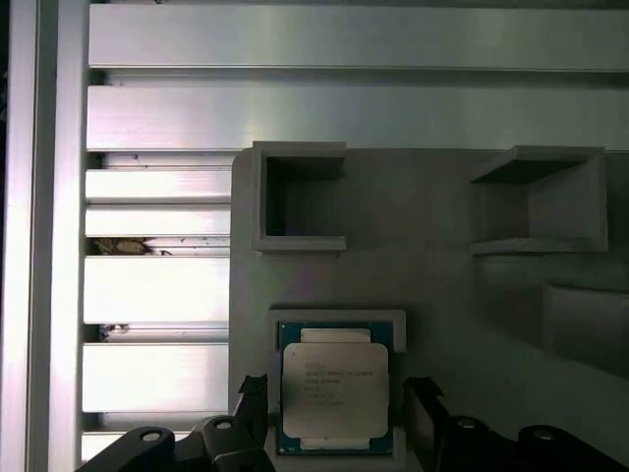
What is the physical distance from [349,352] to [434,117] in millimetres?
114

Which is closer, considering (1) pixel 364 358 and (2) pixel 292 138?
(1) pixel 364 358

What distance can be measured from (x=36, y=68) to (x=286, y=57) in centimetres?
11.7

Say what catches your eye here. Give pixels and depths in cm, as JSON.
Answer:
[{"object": "slatted counter", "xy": [157, 285], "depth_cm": 17.8}, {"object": "grey fixture", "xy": [463, 294], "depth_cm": 17.4}]

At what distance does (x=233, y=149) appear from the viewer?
180mm

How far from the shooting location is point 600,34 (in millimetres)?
187

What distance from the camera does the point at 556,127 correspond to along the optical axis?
184 millimetres

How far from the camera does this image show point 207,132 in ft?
0.592

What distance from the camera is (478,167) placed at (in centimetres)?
16.9

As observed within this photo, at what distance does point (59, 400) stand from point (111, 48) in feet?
0.540

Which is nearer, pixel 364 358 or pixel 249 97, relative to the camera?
pixel 364 358

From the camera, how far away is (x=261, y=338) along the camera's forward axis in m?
0.171

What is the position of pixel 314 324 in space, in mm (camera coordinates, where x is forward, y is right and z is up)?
(160, 0, -35)

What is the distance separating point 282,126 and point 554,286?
5.64 inches

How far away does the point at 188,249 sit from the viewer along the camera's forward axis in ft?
0.593

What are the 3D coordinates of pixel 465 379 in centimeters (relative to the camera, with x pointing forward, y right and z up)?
(17.3, 6.8, -6.2)

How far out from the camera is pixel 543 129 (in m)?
0.184
